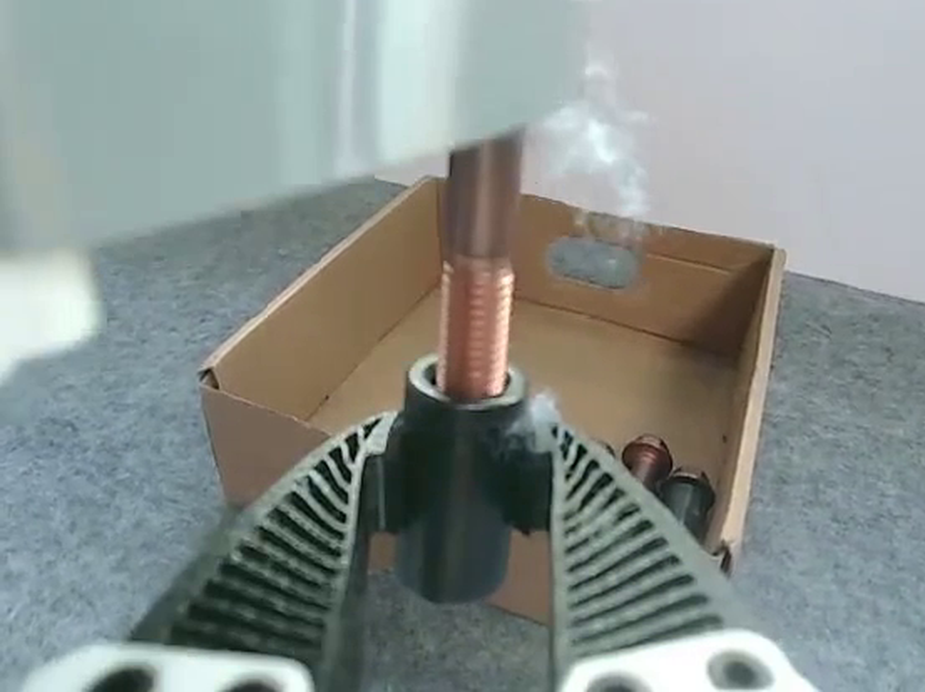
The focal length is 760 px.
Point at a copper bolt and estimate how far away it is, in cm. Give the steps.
Location: (644, 457)
Endpoints: (632, 441), (666, 475)
Span in pixels = √((666 − 632)² + (475 − 441)²) = 48 px
Real span ≈ 1.9 cm
Distance from the camera = focal length × real span / span in pixels = 760 × 1.9 / 48 = 30.1 cm
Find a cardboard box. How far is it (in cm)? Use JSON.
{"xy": [663, 356], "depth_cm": 39.2}
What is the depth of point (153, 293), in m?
0.42
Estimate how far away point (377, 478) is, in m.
0.11
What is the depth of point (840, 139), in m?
0.43
